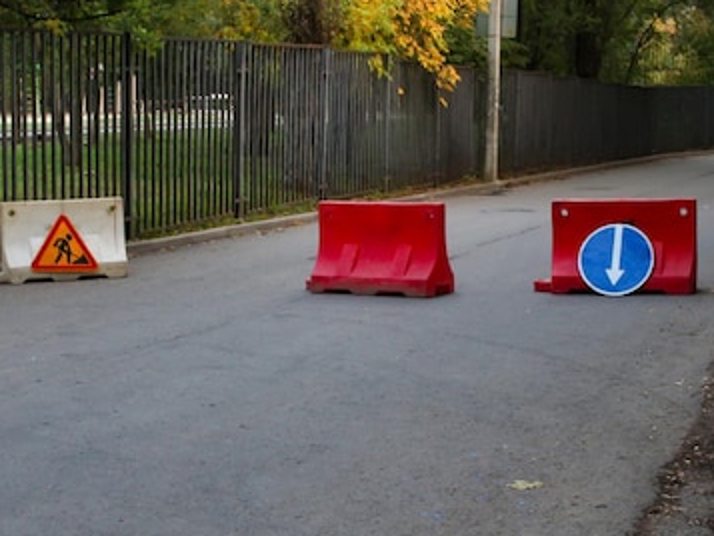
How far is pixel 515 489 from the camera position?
6.34 m

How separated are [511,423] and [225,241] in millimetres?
10665

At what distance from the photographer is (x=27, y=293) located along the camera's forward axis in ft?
42.0

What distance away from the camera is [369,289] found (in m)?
12.6

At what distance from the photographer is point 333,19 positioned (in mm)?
23957

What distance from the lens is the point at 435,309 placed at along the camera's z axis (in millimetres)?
11907

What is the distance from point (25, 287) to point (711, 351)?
22.1 ft

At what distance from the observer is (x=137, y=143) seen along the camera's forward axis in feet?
54.8

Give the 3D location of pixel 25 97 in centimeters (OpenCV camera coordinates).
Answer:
(-357, -184, 1464)

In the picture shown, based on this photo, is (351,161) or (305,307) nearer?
(305,307)

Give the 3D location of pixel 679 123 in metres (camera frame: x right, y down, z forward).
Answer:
(12.19, -5.49, 51.11)

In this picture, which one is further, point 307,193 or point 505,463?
point 307,193

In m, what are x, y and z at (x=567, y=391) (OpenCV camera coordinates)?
(1.33, 0.78, 8.52)

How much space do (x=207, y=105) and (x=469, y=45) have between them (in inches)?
673

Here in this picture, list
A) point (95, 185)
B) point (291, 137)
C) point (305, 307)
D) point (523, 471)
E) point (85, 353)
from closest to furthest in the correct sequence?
1. point (523, 471)
2. point (85, 353)
3. point (305, 307)
4. point (95, 185)
5. point (291, 137)

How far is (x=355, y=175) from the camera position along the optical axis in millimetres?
24008

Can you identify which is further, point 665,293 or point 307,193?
point 307,193

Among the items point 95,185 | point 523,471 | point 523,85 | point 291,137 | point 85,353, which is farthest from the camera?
point 523,85

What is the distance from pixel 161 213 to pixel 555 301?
6795 millimetres

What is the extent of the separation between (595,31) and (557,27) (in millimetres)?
2288

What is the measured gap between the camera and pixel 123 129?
53.6 feet

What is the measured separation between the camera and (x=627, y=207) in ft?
42.1

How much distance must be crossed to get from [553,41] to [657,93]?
9253 millimetres
